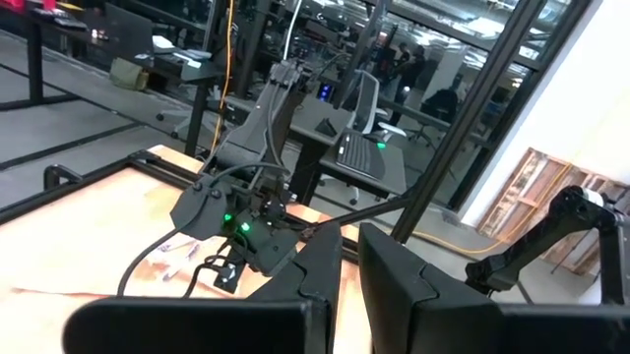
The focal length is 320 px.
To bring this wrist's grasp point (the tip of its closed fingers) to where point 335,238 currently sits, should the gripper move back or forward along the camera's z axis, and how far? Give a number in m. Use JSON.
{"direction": "back", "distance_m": 0.019}

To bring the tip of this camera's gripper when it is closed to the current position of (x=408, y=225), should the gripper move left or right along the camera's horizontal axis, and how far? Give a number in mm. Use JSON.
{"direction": "right", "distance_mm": 206}

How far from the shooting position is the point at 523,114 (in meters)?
3.165

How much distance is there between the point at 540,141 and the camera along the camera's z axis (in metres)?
3.141

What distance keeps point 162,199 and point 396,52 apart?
11.013ft

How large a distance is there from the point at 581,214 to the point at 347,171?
0.740m

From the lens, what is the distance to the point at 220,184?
0.407 meters

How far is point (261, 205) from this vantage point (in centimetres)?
46.4

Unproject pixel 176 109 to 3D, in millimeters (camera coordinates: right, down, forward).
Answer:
(-1612, -809, 3619)

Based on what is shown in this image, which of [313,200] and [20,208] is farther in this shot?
[313,200]

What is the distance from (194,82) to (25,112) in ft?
5.277

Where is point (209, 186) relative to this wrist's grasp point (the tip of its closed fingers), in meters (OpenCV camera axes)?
(-0.146, -0.012, 0.287)

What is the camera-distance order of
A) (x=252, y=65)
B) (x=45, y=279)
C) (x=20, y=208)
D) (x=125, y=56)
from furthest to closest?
(x=125, y=56) > (x=252, y=65) > (x=20, y=208) > (x=45, y=279)

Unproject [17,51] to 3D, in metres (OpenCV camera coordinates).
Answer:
(-3.205, -1.375, 3.368)

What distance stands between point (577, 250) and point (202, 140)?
3928 mm

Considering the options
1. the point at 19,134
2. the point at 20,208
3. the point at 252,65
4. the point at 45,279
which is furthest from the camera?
the point at 19,134

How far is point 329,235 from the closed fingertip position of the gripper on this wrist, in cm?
1.9

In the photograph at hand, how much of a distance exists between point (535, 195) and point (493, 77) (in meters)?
3.300

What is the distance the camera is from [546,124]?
10.125 ft

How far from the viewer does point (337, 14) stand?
3.299 meters

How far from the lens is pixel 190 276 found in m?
0.623

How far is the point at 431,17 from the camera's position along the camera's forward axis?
336.4 cm

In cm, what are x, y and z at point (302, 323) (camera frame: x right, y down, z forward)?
(-0.2, 1.6, 3.5)

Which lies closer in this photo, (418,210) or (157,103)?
(418,210)

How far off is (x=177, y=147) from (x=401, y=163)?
217.7 centimetres

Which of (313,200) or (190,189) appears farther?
(313,200)

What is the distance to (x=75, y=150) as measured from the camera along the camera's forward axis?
7.669 feet
